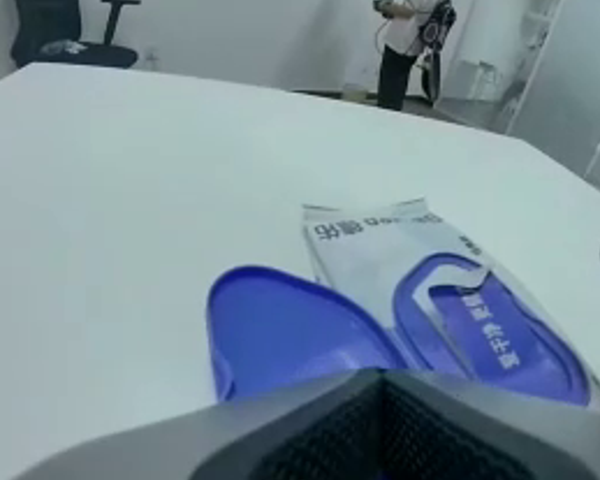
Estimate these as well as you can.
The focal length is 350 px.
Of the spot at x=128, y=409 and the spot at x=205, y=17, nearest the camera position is the spot at x=128, y=409.
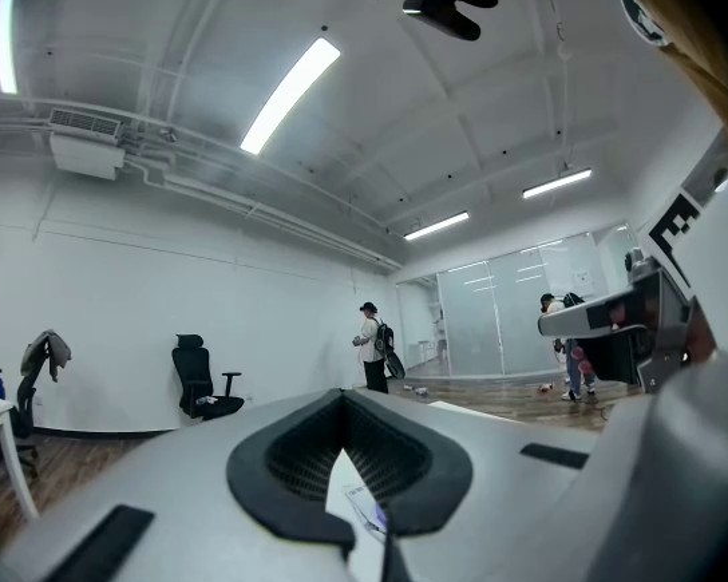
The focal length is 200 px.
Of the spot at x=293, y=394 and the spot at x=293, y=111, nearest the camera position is the spot at x=293, y=111.
